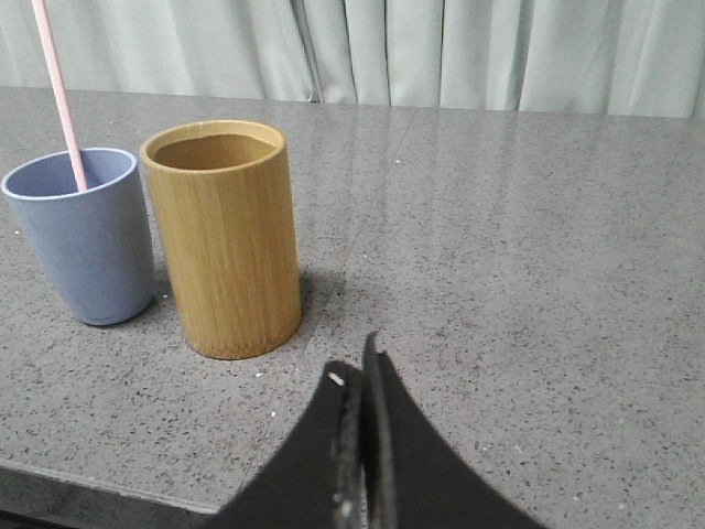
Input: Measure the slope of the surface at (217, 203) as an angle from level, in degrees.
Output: 89
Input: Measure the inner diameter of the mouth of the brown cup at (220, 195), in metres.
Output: 0.077
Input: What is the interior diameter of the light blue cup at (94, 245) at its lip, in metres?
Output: 0.075
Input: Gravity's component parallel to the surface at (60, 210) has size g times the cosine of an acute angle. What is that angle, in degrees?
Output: 3
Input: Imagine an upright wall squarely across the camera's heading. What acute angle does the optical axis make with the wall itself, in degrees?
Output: 57
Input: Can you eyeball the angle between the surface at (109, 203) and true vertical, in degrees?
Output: 2
